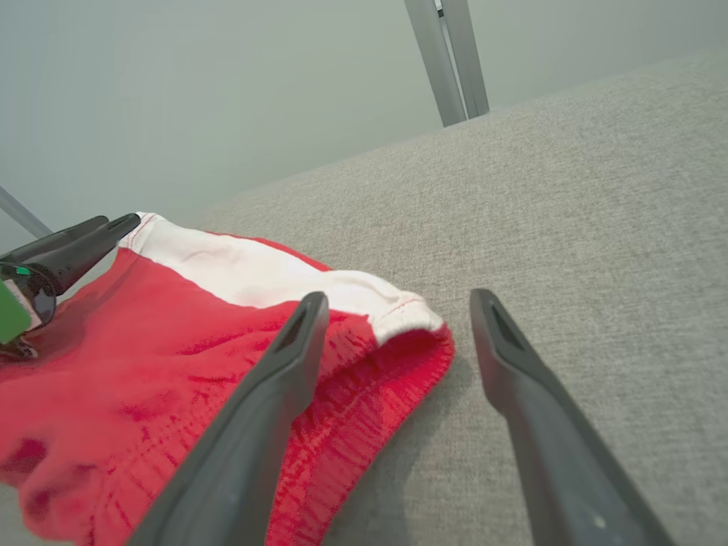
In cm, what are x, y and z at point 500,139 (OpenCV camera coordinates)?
(8.8, -8.6, 23.7)

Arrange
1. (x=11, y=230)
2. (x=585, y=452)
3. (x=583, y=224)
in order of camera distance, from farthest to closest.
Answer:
(x=11, y=230) → (x=583, y=224) → (x=585, y=452)

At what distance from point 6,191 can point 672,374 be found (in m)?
1.209

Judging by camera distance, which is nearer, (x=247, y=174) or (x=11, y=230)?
(x=247, y=174)

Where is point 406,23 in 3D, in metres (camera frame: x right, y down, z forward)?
(0.058, -0.336, 0.498)

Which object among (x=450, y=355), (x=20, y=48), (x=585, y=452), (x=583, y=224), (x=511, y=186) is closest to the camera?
(x=585, y=452)

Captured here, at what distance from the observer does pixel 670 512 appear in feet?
0.267

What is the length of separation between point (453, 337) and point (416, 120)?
525 mm

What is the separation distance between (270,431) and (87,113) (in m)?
0.843

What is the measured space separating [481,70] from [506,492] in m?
0.566

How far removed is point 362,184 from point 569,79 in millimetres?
431

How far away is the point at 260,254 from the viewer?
21.8 centimetres

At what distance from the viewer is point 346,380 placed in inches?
4.86

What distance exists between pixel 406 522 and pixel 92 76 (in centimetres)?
80.8

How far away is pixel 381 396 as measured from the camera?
0.122 m

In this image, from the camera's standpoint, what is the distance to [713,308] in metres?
0.107

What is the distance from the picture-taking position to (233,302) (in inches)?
8.02

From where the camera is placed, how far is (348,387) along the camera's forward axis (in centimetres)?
12.2

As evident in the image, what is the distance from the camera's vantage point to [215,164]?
2.344 feet

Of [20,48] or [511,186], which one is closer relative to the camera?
[511,186]

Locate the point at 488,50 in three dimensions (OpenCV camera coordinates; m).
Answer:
(0.173, -0.307, 0.504)

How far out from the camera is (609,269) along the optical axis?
131mm

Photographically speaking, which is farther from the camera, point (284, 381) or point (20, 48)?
point (20, 48)
